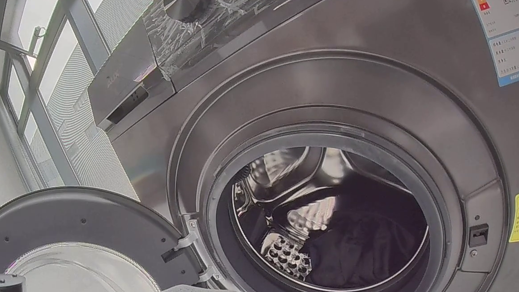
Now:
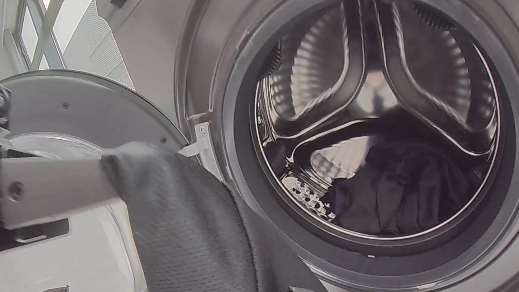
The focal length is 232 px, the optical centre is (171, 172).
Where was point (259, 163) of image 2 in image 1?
[239, 240]
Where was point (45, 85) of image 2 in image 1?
[65, 204]
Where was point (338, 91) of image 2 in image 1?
[305, 159]
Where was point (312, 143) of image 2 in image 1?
[287, 204]
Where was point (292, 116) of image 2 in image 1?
[268, 183]
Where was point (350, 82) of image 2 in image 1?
[314, 153]
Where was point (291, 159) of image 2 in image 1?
[270, 218]
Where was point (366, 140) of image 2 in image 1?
[333, 199]
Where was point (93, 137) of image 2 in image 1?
[107, 242]
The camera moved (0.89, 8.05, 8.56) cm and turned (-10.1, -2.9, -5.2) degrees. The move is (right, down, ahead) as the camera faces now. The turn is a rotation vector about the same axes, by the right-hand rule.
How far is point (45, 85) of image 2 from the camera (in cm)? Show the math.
Match in image 1: (65, 204)
Lens distortion: too large to triangulate
Depth ≈ 25.0 cm
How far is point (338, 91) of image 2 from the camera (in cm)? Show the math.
Match in image 1: (305, 159)
Lens distortion: too large to triangulate
Depth ≈ 37.1 cm
